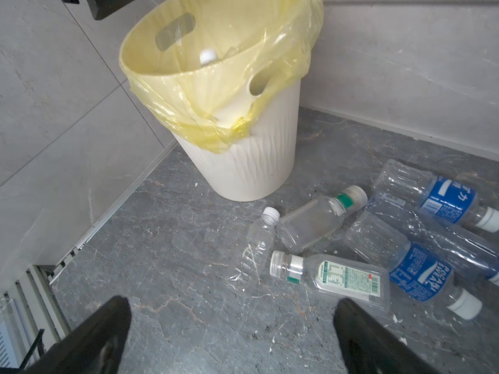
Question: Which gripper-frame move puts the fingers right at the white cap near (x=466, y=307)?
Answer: In the end effector's own frame, reaching the white cap near (x=466, y=307) takes a move of 0.295 m right, 0.160 m down and 0.109 m forward.

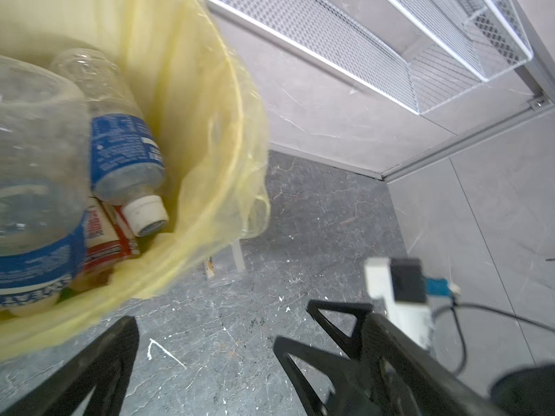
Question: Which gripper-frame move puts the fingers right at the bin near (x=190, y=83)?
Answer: In the end effector's own frame, reaching the bin near (x=190, y=83) takes a move of 0.054 m left, 0.079 m up and 0.178 m forward.

